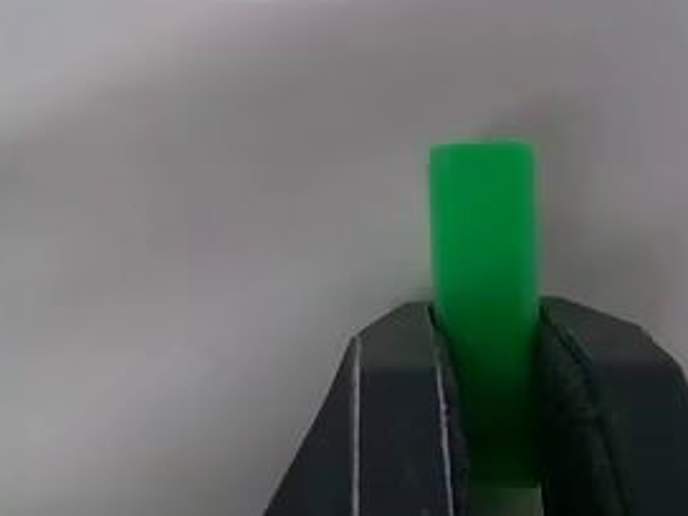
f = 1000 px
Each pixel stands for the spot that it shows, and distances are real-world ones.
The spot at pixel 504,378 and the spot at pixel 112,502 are 40 millimetres apart.
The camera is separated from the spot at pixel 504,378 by 89 millimetres.
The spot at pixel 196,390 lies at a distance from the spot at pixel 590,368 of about 43 millimetres.
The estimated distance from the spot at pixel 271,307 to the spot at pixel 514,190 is 30 millimetres.
